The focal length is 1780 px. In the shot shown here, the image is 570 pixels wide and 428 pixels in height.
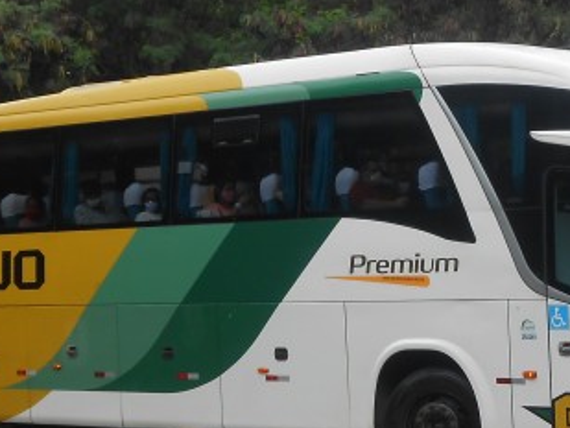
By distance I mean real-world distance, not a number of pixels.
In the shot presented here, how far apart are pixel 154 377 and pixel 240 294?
1.45 metres

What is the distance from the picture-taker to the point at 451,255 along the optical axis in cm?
1497

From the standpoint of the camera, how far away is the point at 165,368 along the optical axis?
17259mm

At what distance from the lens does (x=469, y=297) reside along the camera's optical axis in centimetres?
1490

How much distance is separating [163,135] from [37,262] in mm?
2252

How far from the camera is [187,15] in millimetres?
30705

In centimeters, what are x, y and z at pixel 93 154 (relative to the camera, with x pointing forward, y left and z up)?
(1793, 193, 60)

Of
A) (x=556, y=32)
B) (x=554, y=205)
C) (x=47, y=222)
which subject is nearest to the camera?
(x=554, y=205)

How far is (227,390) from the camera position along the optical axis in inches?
655

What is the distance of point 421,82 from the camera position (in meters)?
15.2

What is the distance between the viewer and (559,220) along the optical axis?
571 inches

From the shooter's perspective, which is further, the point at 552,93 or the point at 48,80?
the point at 48,80

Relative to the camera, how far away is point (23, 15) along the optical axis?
28.7 m

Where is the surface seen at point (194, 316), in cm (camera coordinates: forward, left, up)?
(1695, 86, -97)

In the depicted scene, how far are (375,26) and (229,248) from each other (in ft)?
39.1

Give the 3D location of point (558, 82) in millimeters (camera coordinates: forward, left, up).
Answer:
(14521, -2223, 1074)

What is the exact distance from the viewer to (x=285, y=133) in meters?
16.2

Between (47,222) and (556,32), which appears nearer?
(47,222)

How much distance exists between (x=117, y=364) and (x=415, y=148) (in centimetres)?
426

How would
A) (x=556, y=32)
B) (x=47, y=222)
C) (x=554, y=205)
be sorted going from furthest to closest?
(x=556, y=32) > (x=47, y=222) > (x=554, y=205)

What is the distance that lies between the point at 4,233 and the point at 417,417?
5.65 meters

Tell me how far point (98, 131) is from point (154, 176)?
3.43 ft
